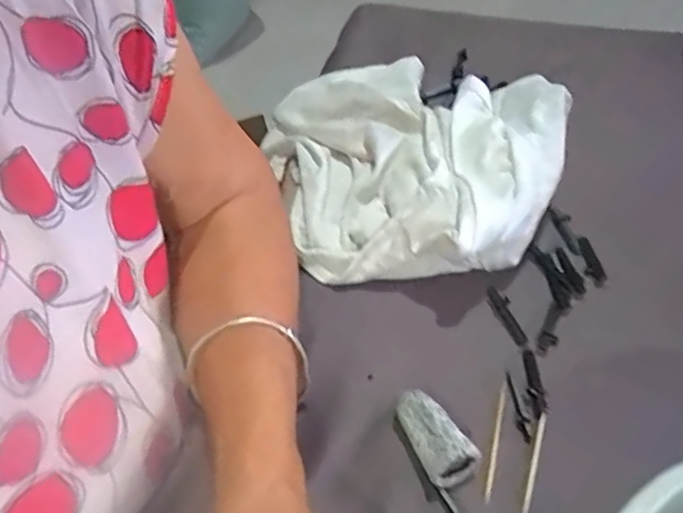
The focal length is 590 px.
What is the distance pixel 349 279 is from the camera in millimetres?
354

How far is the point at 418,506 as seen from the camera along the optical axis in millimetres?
280

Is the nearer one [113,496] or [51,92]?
[51,92]

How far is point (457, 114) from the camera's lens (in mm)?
378

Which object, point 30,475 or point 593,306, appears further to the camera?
point 593,306

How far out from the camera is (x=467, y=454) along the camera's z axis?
0.885ft

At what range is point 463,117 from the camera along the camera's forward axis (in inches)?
14.72

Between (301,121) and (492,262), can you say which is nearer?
(492,262)

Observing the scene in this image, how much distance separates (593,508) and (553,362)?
76 mm

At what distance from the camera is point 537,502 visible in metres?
0.27

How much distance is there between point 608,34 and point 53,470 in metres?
0.52

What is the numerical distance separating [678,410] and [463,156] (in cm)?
18.1

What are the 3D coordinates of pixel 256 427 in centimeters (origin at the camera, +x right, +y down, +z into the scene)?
(-3.4, 6.9, 24.9)

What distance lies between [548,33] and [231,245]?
37.0 cm

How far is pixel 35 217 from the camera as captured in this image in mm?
209

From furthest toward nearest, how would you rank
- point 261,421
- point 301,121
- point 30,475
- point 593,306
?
point 301,121
point 593,306
point 261,421
point 30,475

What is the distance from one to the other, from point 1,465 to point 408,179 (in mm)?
247

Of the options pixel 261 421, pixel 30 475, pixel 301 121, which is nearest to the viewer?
pixel 30 475

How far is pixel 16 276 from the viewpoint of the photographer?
0.21m

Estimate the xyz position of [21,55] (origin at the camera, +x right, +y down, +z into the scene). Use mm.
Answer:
(-105, -67, 199)

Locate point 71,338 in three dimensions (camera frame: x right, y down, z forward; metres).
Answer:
(-0.099, 0.030, 0.228)

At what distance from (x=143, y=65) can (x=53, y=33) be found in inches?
1.61

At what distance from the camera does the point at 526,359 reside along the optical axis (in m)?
0.32
